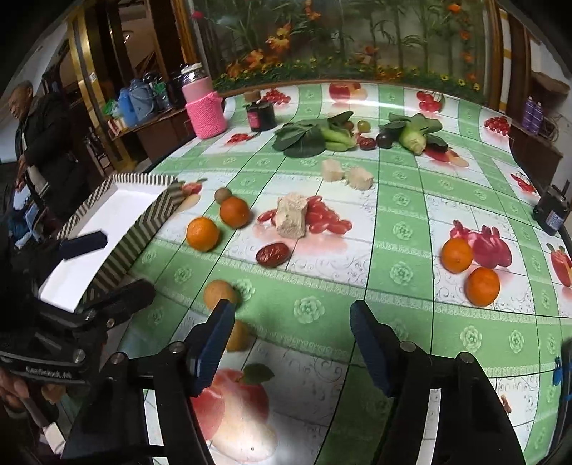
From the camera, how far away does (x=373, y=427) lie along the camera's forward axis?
0.311 ft

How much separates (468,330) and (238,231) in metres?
0.23

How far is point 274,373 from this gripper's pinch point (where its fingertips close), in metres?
0.05

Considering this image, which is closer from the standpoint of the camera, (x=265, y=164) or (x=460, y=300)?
(x=460, y=300)

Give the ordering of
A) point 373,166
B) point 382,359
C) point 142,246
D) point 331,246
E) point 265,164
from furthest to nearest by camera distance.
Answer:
point 265,164 > point 373,166 > point 142,246 > point 331,246 > point 382,359

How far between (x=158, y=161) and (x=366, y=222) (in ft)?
1.47

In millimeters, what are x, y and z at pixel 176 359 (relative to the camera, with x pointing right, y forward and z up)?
(-41, 63, -40)

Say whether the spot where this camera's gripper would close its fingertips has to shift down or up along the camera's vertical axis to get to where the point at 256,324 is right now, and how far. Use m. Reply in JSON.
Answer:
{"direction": "down", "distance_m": 0.022}

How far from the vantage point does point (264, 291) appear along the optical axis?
173 mm

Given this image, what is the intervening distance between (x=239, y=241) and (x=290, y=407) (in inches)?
6.09

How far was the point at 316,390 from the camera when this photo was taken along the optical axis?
0.12 m

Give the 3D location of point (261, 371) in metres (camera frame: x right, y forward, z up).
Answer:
(-0.021, 0.131, -0.084)

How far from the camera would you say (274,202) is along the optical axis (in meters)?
0.24

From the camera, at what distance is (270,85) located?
97.7 centimetres

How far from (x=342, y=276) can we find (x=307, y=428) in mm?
117

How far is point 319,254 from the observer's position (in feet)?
0.62

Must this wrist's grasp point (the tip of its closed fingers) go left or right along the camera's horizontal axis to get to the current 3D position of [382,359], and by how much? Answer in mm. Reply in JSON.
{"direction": "right", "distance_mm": 30}

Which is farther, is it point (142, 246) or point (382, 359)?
point (142, 246)

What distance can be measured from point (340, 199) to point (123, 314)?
221 mm

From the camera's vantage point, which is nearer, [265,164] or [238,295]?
[238,295]

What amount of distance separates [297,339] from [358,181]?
0.18 meters

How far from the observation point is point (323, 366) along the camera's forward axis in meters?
0.13

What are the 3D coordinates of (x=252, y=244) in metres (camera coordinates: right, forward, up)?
(-0.038, 0.207, 0.001)

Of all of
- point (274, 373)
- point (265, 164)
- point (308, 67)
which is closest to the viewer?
point (274, 373)

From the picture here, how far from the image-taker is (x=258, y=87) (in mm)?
996

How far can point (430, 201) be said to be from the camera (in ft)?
0.71

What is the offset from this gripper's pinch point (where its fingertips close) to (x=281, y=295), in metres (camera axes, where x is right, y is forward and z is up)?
(-0.009, 0.040, -0.002)
